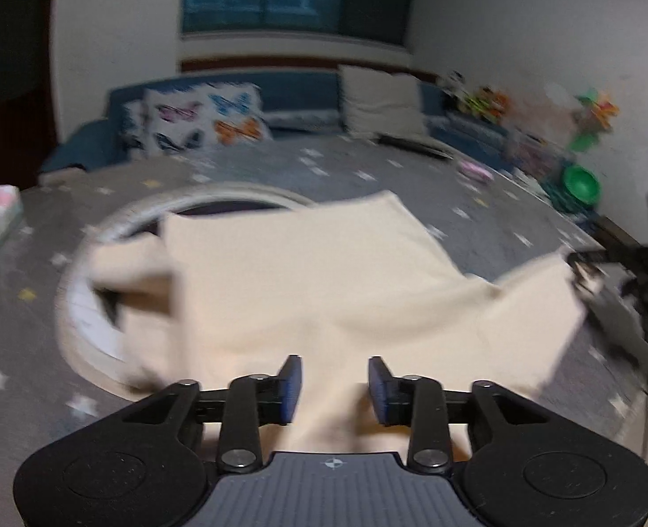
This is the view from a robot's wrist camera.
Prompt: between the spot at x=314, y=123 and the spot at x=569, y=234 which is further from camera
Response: the spot at x=314, y=123

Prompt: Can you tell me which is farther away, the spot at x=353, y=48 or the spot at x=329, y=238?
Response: the spot at x=353, y=48

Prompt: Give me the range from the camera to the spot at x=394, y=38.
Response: about 256 centimeters

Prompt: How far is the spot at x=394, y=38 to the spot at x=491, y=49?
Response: about 107 centimeters

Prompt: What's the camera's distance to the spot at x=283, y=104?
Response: about 175 centimeters

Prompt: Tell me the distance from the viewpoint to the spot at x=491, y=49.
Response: about 183 centimeters

